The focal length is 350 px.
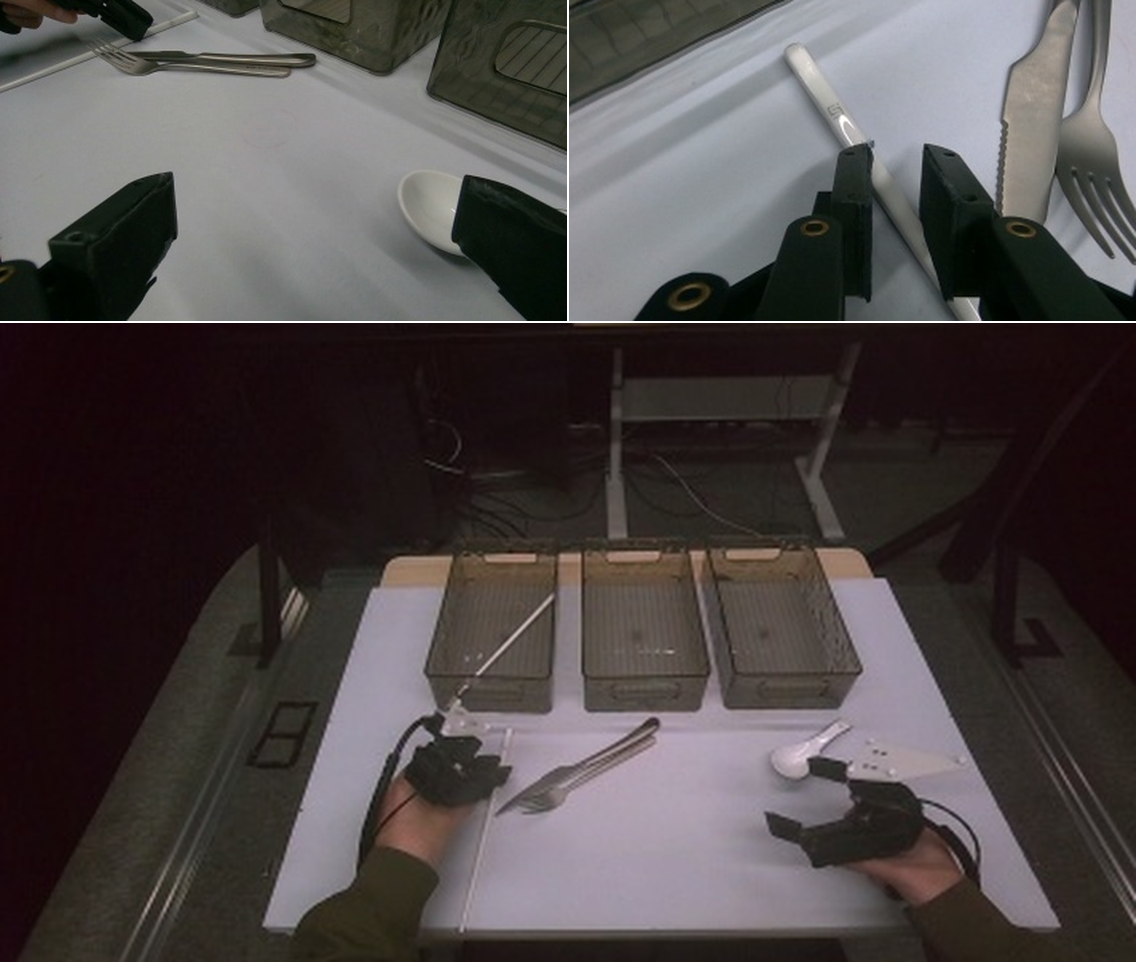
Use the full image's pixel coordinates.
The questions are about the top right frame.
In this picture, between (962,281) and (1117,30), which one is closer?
(962,281)

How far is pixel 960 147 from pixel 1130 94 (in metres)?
0.075

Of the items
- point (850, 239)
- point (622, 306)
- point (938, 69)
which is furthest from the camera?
point (938, 69)

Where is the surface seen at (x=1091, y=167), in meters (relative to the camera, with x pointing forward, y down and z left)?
(0.118, 0.002, -0.084)

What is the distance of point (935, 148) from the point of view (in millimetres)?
94

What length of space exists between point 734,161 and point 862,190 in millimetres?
61

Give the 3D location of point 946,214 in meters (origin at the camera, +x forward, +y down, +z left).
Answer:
(0.076, 0.012, -0.021)

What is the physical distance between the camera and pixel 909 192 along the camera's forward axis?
117 mm

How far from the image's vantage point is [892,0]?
0.474 ft

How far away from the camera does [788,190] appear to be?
0.116 m

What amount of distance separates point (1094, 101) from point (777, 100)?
0.399 feet

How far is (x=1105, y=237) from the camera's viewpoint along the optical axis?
0.112 m

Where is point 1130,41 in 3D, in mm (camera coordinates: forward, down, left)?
(141, -51, -119)

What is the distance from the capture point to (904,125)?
0.125 metres

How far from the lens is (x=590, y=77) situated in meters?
0.115

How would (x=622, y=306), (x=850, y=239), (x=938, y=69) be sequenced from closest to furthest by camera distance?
(x=850, y=239) → (x=622, y=306) → (x=938, y=69)

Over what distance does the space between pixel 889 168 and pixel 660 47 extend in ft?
0.296

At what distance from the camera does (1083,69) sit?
5.32 inches

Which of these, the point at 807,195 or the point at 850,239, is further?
the point at 807,195

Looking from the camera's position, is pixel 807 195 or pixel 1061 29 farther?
pixel 1061 29

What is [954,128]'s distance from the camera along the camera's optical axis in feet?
0.410

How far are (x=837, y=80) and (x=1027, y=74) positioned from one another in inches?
2.91

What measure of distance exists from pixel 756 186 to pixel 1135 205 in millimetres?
130
